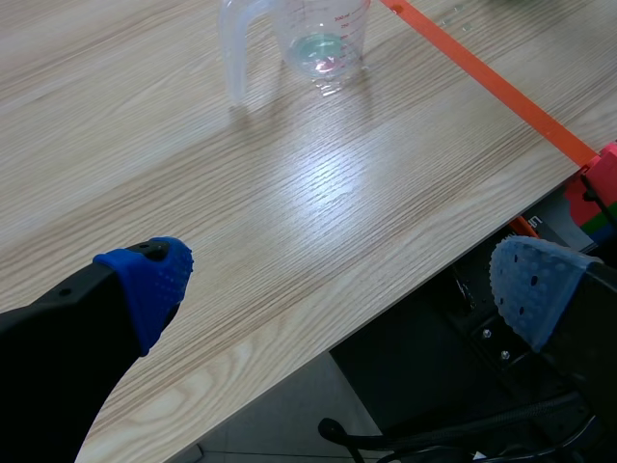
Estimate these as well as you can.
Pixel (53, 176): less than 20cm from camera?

no

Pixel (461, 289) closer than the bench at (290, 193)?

no

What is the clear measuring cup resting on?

The wooden table

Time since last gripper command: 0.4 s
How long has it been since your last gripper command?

It has been 0.4 s since my last gripper command.

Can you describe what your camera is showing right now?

A pale wood-grain tabletop with a clear plastic measuring cup and an orange strip on it, seen between two dark gripper fingers with blue textured tips, with dark equipment and cables beyond the table's edge.

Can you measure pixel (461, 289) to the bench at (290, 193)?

approx 27.1cm

